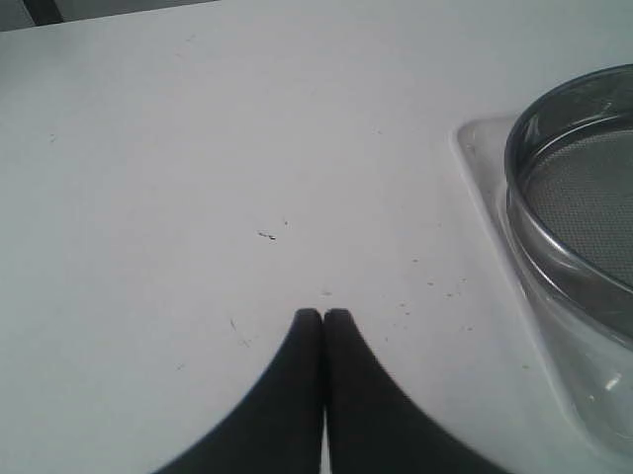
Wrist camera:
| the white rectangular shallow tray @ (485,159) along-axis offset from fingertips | 23.9 cm |
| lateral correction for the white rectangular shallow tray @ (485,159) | right |
